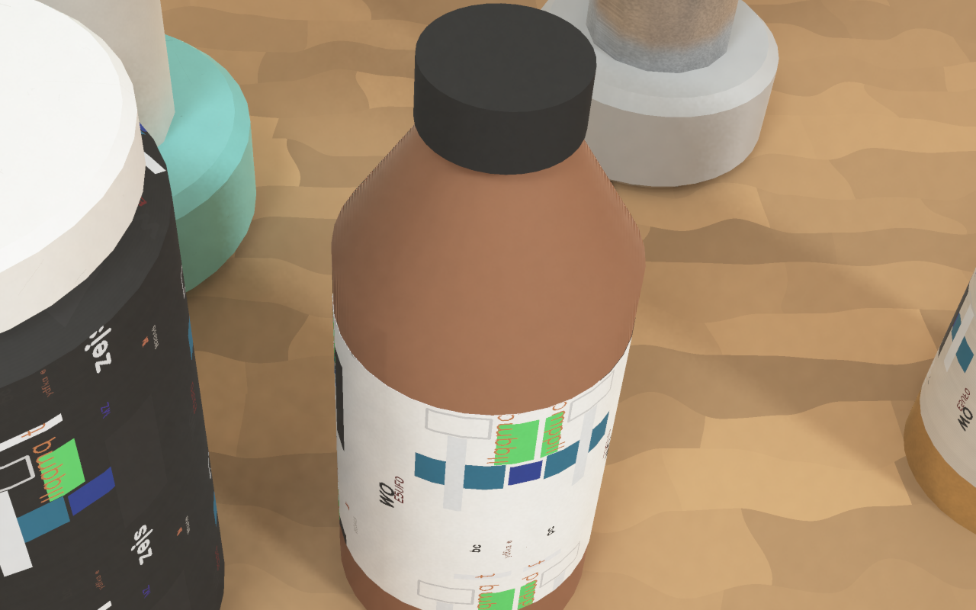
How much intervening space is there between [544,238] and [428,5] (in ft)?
0.887

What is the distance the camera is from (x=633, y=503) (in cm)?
33.5

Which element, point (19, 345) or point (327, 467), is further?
point (327, 467)

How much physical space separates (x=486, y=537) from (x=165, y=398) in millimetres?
74

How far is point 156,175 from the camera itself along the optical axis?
0.227 metres

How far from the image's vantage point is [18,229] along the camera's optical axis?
0.190m

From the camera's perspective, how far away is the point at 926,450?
33.9cm

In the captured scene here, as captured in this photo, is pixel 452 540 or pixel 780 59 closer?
pixel 452 540

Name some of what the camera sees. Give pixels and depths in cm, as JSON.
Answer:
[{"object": "bottle", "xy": [481, 325], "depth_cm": 23.1}]

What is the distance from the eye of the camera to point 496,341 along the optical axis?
231 millimetres

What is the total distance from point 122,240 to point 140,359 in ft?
0.068

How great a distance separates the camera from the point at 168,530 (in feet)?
0.832

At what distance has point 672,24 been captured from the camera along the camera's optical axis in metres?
0.389

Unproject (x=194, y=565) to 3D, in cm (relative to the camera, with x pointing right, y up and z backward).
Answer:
(-6.0, -5.3, -27.2)

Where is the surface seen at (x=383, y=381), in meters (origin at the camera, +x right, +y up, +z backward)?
(-0.019, -0.014, -0.246)

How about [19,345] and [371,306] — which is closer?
[19,345]

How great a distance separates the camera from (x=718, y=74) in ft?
1.322

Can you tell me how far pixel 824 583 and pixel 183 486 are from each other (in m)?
0.158
